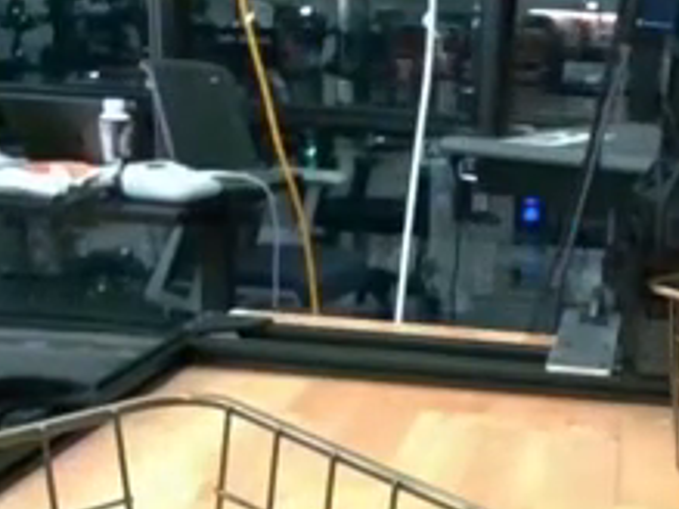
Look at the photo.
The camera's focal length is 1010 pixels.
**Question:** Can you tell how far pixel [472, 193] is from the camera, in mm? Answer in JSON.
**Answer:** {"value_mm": 1242}

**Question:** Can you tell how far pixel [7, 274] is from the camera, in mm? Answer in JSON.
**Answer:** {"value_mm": 3581}

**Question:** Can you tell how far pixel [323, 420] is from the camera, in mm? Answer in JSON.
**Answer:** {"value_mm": 734}

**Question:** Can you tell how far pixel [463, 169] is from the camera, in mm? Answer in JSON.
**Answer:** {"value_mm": 1232}

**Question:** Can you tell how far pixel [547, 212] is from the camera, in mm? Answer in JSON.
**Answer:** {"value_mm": 1203}

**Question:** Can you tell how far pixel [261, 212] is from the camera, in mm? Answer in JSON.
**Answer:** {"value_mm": 2490}

